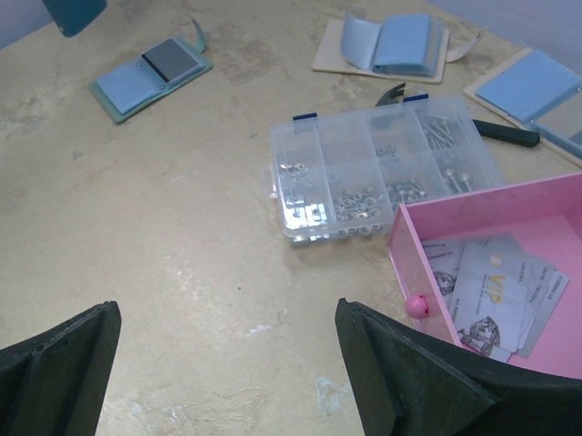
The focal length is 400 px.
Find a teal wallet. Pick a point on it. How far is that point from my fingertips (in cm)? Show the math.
Where the fingertips would meet: at (227, 319), depth ≈ 14.6 cm
Teal wallet: at (147, 77), depth ≈ 56.3 cm
Ahead = object depth - fingertip depth = 56.3 - 14.6 = 41.7 cm
Right of the fingertips ≈ -12.0 cm
Down from the fingertips ≈ -24.3 cm
Straight-line distance = √(ahead² + right² + down²) = √(41.7² + (-12.0)² + (-24.3)²) = 49.7 cm
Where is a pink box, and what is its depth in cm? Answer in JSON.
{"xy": [551, 211], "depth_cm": 35.3}
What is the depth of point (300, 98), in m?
0.504
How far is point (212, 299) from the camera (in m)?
0.388
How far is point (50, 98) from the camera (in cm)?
59.4
